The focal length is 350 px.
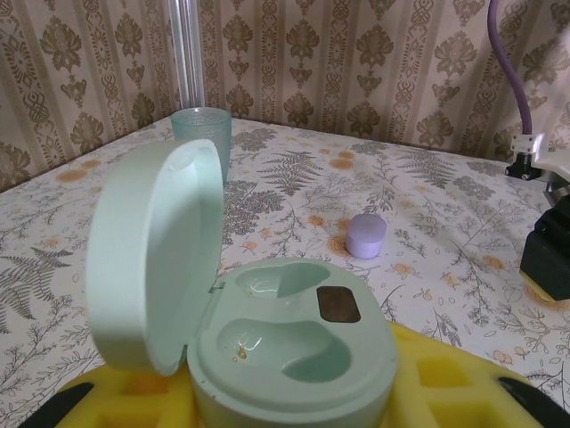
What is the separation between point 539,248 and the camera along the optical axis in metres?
0.282

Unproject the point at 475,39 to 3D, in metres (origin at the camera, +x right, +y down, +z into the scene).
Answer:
(0.318, -0.297, 0.583)

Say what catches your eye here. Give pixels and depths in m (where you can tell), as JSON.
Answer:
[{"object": "mint cup", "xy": [202, 134]}, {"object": "mint charging case", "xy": [294, 342], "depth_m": 0.069}, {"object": "closed lilac case", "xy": [365, 234], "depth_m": 0.368}]

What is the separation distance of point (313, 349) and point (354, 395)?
0.016 m

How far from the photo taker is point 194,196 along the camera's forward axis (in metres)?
0.088

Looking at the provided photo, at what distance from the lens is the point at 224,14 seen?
0.705 m

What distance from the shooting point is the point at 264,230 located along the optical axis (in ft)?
1.343

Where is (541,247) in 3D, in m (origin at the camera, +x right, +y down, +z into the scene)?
(0.207, 0.027, 0.280)

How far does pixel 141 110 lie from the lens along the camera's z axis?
2.260 feet

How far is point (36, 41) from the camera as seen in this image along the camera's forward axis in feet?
1.559

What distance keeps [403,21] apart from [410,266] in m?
0.466

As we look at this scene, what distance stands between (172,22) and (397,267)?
26.48 inches

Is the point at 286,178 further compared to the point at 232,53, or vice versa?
the point at 232,53

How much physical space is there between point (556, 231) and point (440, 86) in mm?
445

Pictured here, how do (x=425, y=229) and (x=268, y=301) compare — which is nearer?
(x=268, y=301)

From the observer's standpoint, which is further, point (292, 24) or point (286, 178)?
point (292, 24)

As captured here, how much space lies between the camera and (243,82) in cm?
76.5

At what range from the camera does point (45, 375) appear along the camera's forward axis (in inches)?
9.79
